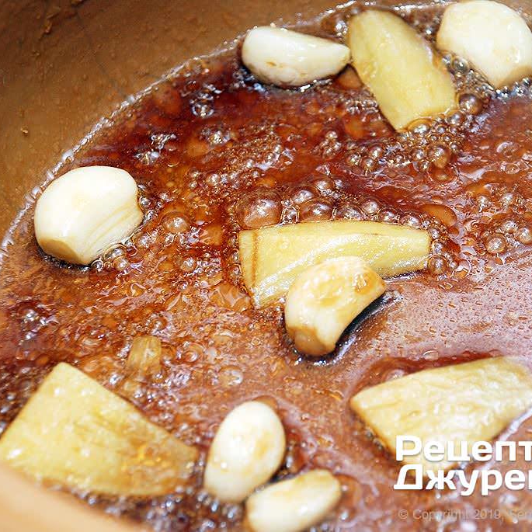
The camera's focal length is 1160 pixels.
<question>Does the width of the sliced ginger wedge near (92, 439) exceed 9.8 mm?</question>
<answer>yes</answer>
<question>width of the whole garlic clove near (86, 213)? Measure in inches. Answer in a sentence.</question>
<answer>The whole garlic clove near (86, 213) measures 0.8 in across.</answer>
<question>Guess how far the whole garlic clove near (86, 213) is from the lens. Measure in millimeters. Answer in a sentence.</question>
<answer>The whole garlic clove near (86, 213) appears at a camera distance of 260 mm.</answer>
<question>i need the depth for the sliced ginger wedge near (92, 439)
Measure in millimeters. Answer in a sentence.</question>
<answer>Looking through the camera, the sliced ginger wedge near (92, 439) is about 235 mm away.</answer>
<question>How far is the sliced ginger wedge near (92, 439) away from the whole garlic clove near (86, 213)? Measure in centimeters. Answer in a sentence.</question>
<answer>Measured in 3D, the distance from the sliced ginger wedge near (92, 439) to the whole garlic clove near (86, 213) is 5.4 cm.</answer>
